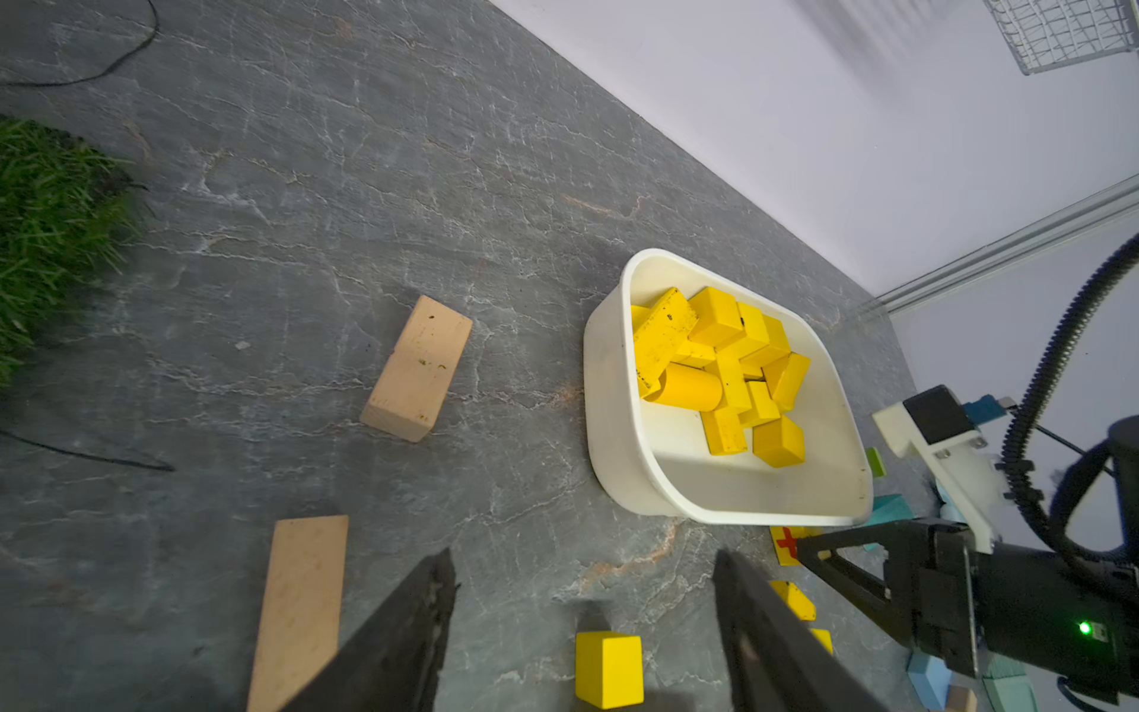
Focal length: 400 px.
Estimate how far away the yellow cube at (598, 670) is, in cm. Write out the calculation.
True span ~ 3.3 cm
Edge pixels: (575, 670), (642, 670)
Span in the image = 642 - 575 = 67 px
Distance from the camera = focal length * true span / span in the image = 400 * 3.3 / 67 = 19.7 cm
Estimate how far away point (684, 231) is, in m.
0.44
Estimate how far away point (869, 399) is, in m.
0.55
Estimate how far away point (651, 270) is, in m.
0.28
